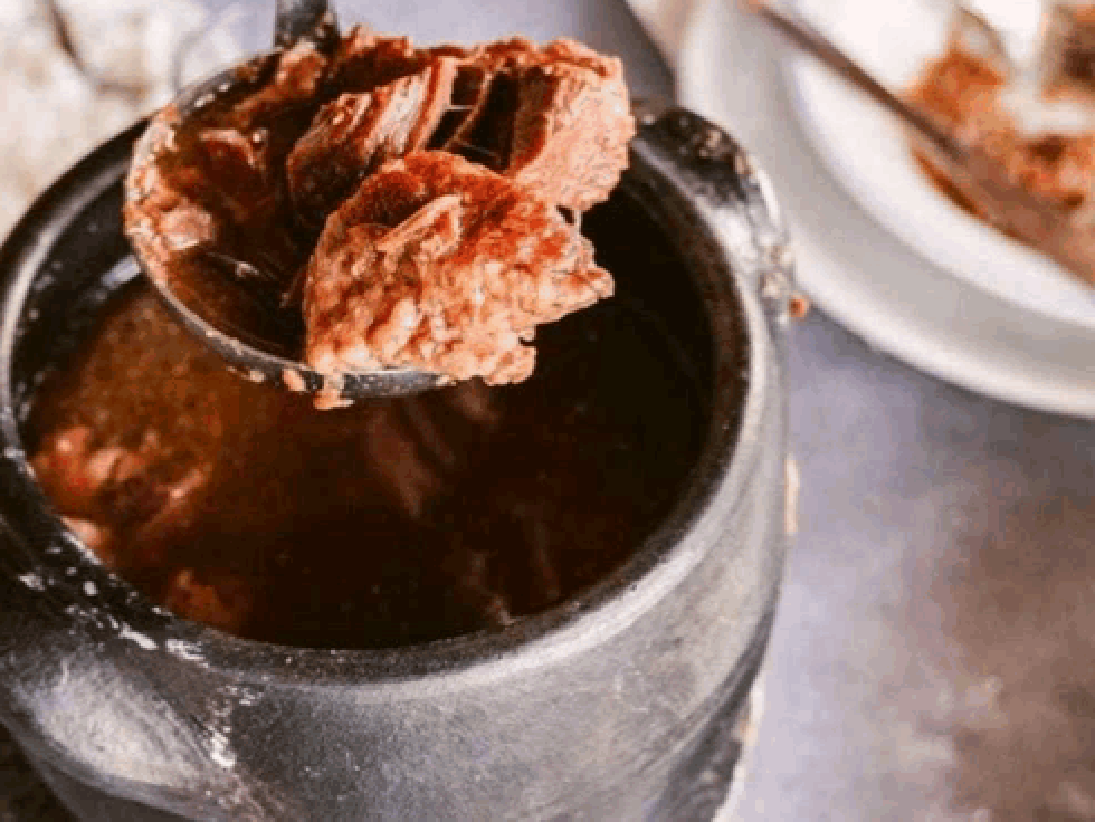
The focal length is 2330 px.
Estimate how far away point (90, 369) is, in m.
0.537
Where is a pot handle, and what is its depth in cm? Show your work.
Pixel: (725, 197)
Opposite edges: (646, 103), (803, 307)
Apparent span = √((803 - 646)² + (307 - 103)²) = 257 px
True span ≈ 5.7 cm
Distance = focal length · true span / apparent span = 2330 · 5.7 / 257 = 51.7 cm
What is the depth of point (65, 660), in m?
0.448
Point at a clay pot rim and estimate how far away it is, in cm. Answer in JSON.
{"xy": [338, 666], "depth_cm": 43.3}
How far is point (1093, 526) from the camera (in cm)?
64.6
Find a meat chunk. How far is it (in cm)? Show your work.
Pixel: (443, 273)
Opposite edges: (305, 291), (593, 253)
Apparent span = √((593 - 305)² + (291 - 253)²) = 290 px
True span ≈ 5.1 cm
Distance = focal length · true span / apparent span = 2330 · 5.1 / 290 = 41.0 cm
